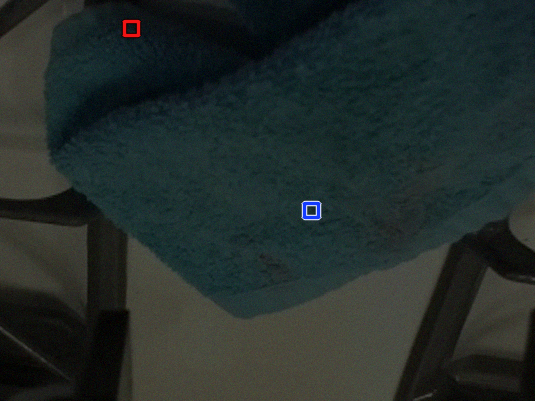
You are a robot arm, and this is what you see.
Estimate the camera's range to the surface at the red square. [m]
0.255 m
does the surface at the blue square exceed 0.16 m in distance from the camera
yep
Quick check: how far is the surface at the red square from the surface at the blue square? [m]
0.083 m
